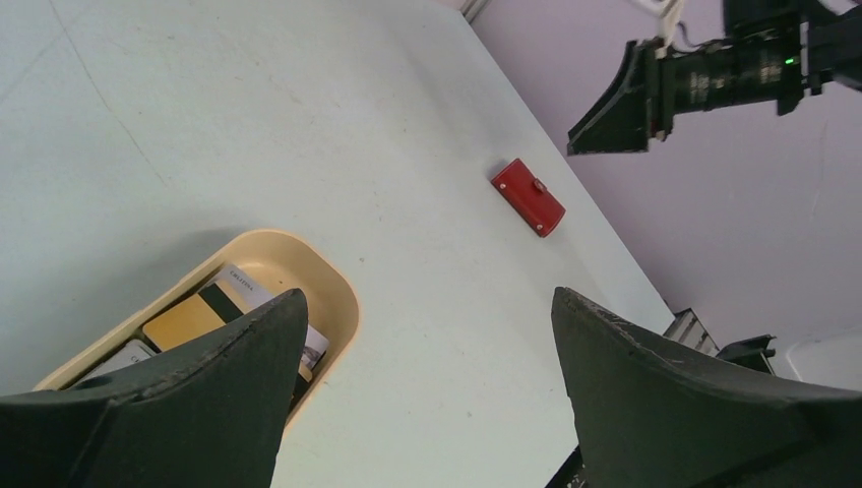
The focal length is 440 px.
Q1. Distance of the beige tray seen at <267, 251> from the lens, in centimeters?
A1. 31.0 cm

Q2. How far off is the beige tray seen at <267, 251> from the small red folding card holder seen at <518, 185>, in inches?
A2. 14.8 in

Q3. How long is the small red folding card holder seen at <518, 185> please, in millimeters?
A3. 104 mm

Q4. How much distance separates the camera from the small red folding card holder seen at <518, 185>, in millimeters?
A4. 592 mm

